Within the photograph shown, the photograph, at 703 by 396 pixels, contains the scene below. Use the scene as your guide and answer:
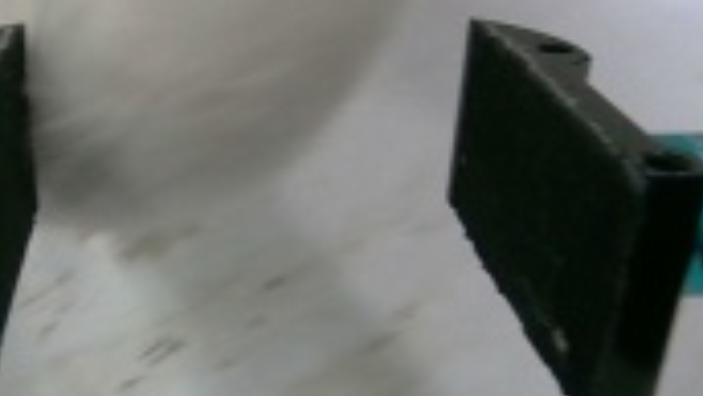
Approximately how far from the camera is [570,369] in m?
0.097

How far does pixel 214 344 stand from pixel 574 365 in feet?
0.327

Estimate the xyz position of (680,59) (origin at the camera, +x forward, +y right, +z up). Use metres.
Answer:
(0.198, 0.066, 0.029)

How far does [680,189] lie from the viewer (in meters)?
0.083

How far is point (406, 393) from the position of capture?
0.167 meters

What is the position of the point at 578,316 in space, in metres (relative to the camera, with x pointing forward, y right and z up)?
(0.094, 0.021, -0.011)

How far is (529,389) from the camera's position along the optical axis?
16.3cm

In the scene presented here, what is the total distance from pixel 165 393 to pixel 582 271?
10.8 centimetres

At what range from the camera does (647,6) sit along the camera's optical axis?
8.23 inches

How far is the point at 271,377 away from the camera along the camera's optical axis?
0.572 ft

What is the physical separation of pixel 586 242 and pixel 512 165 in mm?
18

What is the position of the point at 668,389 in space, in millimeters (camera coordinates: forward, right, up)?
(159, 50, -31)

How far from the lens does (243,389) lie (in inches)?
6.87

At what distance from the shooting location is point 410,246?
186mm

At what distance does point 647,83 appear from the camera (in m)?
0.197
